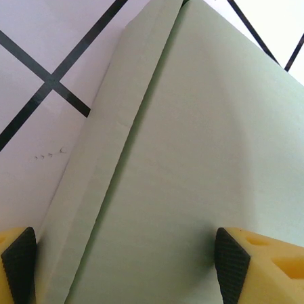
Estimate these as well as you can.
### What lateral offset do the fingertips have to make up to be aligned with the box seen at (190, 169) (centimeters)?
right 2.2

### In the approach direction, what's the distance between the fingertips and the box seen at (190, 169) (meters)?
0.009

